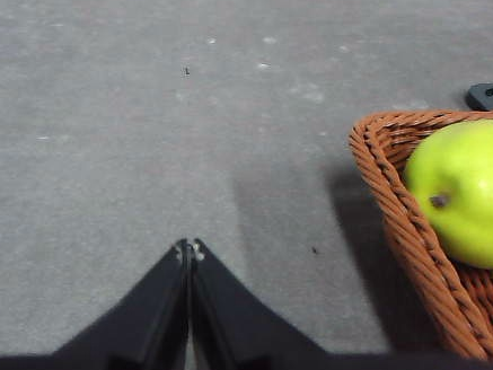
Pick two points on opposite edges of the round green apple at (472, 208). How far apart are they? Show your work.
Physical size: about 6.9 cm
Opposite edges: (472, 121), (472, 264)
Size in pixels = 264 - 121 = 143 px
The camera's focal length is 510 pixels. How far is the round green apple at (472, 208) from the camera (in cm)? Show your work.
Depth = focal length * physical size / size in pixels = 510 * 6.9 / 143 = 24.6 cm
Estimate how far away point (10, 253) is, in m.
0.294
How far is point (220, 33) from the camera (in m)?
0.592
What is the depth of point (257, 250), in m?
0.297
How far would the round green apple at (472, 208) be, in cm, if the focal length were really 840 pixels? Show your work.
Depth = focal length * physical size / size in pixels = 840 * 6.9 / 143 = 40.5 cm
